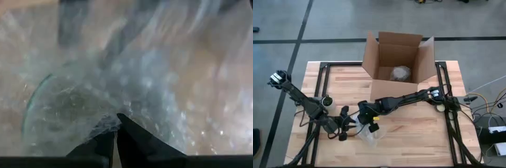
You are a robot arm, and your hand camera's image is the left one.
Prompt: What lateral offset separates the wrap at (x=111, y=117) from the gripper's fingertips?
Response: Left: 0.006 metres.

